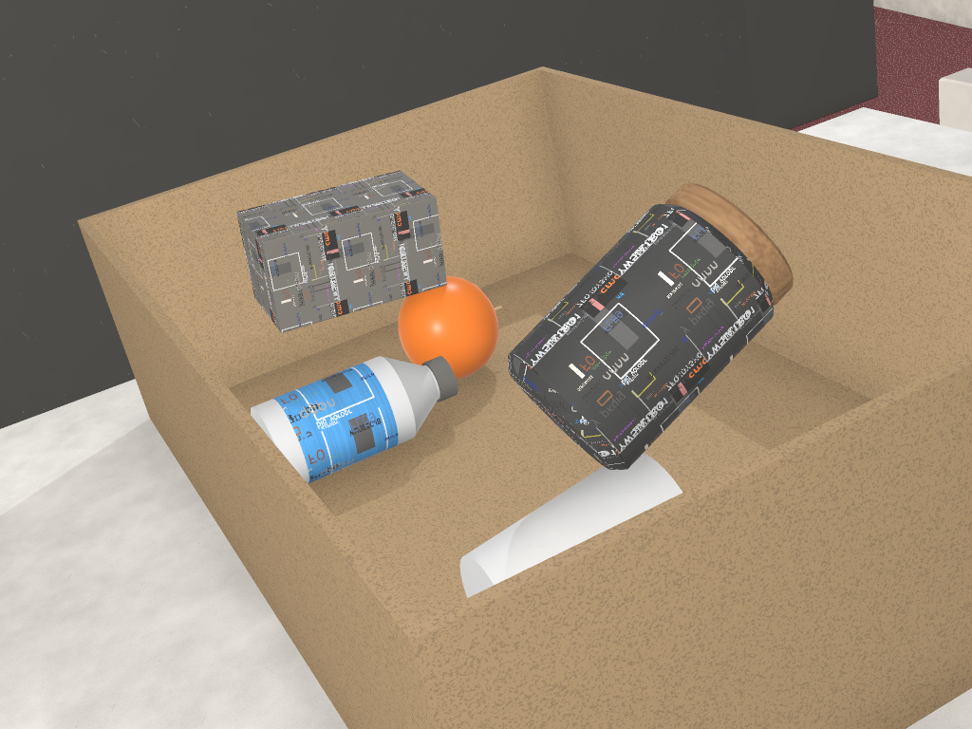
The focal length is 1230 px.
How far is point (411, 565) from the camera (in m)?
0.73
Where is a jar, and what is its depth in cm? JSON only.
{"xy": [652, 324], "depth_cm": 57.9}
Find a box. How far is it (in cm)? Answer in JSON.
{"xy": [343, 249], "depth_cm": 84.7}
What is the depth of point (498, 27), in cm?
131.5
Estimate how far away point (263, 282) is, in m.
0.86
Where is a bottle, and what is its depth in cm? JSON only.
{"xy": [354, 413], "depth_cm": 81.3}
